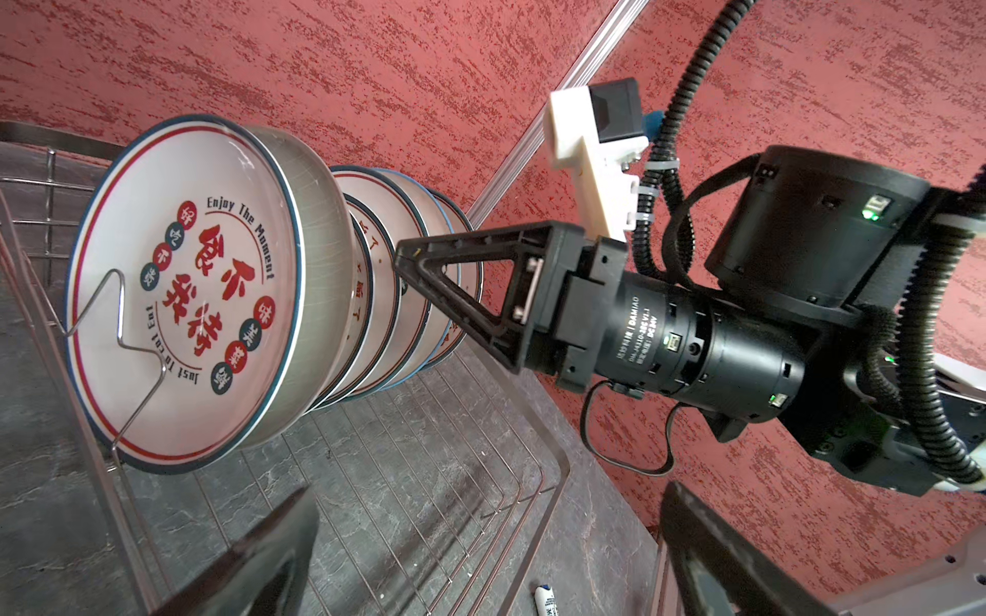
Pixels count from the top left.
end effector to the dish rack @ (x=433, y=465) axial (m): 0.216
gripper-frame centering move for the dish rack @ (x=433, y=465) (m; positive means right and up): (-0.060, -0.240)
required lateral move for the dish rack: left
